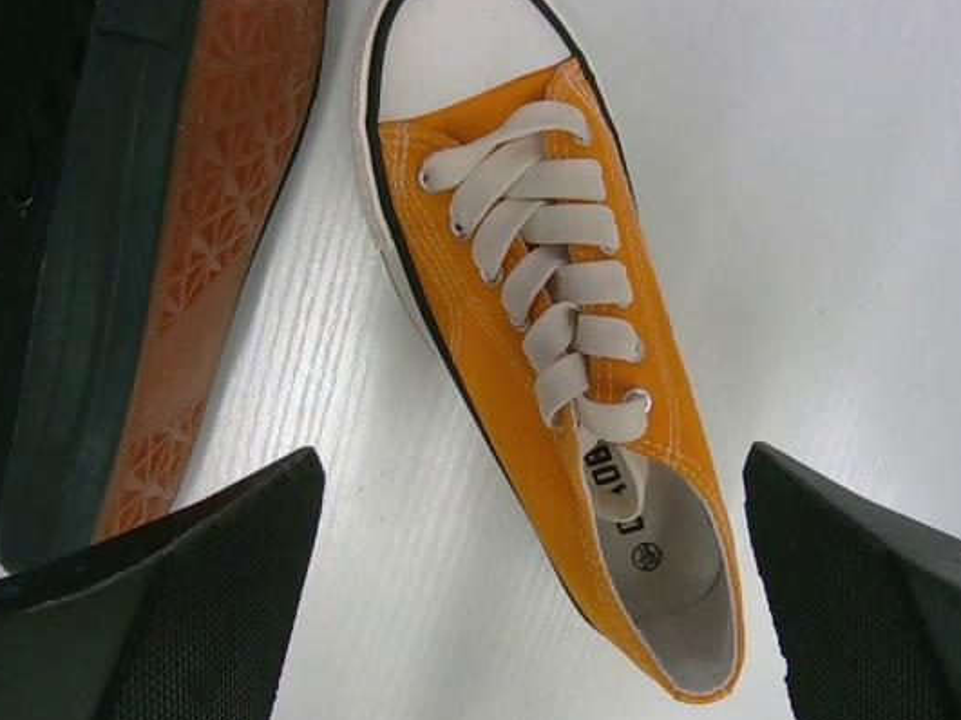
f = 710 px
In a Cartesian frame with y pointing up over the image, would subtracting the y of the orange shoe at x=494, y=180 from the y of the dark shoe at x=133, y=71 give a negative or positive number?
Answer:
positive
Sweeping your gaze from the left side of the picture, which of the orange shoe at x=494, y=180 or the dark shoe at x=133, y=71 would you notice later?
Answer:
the orange shoe
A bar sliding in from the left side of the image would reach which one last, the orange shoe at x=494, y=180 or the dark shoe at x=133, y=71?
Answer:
the orange shoe
